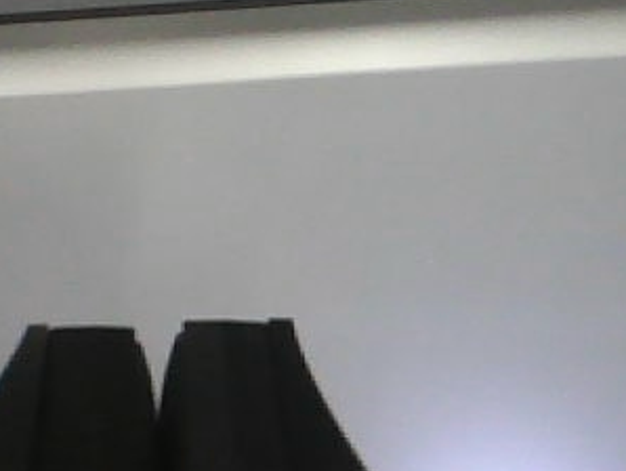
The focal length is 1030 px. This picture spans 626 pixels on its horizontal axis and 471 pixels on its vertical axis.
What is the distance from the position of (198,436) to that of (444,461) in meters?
0.37

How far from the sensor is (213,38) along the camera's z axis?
1.070 ft

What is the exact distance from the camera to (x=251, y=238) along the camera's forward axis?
0.36m

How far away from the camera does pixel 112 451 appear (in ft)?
0.30

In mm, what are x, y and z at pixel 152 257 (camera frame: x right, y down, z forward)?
(-57, 8, 365)

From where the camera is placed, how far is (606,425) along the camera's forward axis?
1.461 ft

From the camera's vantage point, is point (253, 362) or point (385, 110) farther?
point (385, 110)

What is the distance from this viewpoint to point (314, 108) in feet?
1.10

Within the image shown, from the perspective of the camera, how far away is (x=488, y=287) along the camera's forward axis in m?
0.39

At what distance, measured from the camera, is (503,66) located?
0.34 meters

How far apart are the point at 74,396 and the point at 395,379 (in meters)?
0.32

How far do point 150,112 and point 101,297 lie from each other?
80 mm

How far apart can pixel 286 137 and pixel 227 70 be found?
3.1 centimetres

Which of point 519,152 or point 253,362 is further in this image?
point 519,152

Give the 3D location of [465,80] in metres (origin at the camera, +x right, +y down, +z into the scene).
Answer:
(0.048, -0.049, 0.337)

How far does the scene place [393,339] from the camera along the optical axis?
1.319ft

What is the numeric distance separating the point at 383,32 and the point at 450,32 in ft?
0.07

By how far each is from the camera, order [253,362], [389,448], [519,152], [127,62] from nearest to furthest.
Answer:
[253,362]
[127,62]
[519,152]
[389,448]

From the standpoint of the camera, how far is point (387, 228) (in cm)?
36.9

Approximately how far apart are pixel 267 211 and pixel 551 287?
0.11 m

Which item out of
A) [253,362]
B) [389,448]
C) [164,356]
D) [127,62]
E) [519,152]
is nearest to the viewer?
[253,362]

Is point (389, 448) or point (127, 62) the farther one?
point (389, 448)

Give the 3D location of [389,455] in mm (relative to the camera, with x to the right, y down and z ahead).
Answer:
(30, 89, 443)
